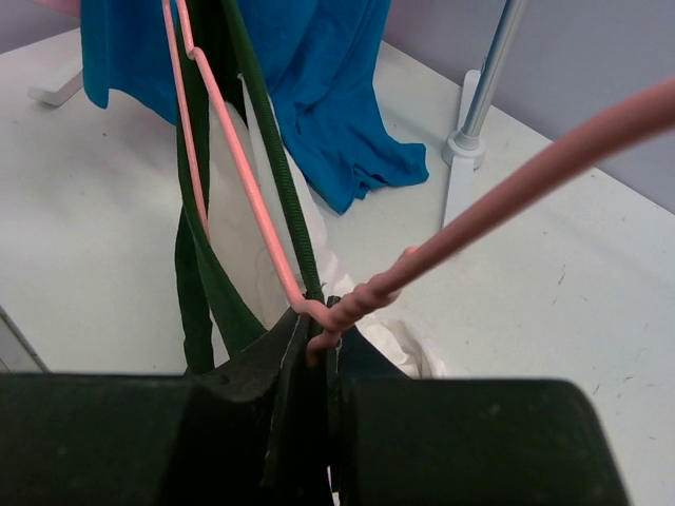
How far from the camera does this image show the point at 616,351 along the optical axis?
0.46 m

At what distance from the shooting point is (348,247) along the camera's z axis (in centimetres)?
49.8

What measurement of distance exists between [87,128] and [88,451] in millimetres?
650

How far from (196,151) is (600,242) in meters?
0.54

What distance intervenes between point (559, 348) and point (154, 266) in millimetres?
459

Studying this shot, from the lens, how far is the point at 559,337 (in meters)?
0.46

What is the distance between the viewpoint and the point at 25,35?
0.65m

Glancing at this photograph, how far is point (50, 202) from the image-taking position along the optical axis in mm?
488

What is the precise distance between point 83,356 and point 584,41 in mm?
715

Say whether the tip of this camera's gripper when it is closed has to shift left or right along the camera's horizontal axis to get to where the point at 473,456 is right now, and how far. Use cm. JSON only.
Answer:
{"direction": "right", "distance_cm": 1.6}

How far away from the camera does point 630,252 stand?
0.54 metres

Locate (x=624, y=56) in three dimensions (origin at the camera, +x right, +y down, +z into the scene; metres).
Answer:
(0.372, -0.263, 0.530)

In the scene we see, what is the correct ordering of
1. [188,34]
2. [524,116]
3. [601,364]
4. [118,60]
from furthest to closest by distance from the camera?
[524,116] > [601,364] > [118,60] > [188,34]

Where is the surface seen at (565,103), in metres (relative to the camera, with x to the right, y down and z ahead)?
(0.342, -0.233, 0.613)

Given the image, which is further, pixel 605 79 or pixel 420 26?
pixel 420 26

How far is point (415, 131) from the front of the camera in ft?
2.05

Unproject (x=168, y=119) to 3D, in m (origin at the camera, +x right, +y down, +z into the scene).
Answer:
(-0.185, -0.152, 0.447)

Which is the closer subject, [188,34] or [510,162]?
[188,34]

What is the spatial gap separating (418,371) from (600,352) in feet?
0.73

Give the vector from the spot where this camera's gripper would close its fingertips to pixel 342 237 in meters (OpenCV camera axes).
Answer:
(0.012, -0.043, 0.355)

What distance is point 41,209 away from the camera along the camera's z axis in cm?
48.2

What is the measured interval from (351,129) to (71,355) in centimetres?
43.0

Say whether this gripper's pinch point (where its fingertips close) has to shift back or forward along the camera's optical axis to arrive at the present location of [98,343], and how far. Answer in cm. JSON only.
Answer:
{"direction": "forward", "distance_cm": 25.6}

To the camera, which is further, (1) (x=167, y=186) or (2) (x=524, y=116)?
(2) (x=524, y=116)

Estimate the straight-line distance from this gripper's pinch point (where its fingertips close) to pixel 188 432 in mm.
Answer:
118

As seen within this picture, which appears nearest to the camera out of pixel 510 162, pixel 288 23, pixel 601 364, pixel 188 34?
pixel 188 34

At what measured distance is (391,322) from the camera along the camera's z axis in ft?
1.37
